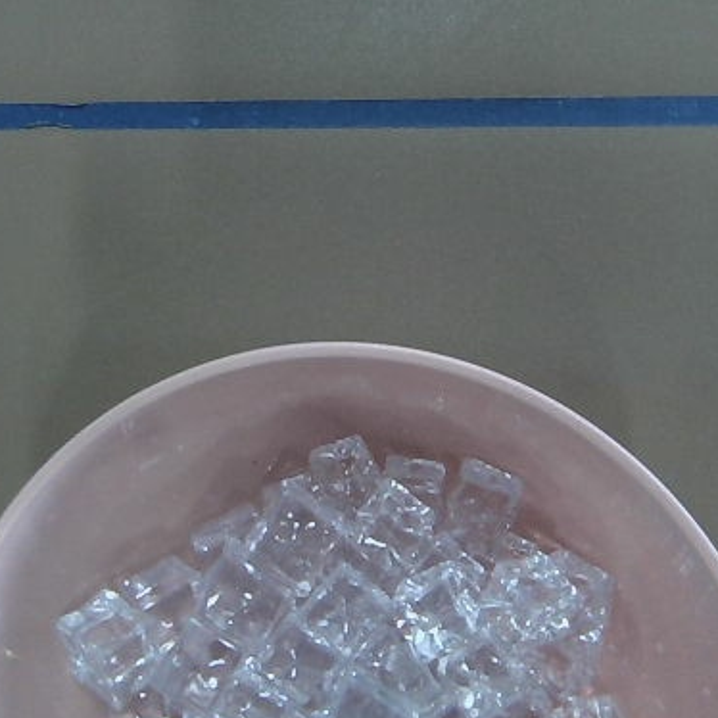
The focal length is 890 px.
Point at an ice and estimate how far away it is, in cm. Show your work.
Position in the image: (482, 502)
Opposite edges: (465, 545), (496, 469)
Size in pixels = √((496 − 465)² + (545 − 469)²) = 82 px
Physical size ≈ 2.5 cm
Distance from the camera = focal length × physical size / size in pixels = 890 × 2.5 / 82 = 27.1 cm
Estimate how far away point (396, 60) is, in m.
0.32
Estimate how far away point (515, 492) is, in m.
0.27
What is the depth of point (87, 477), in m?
0.23
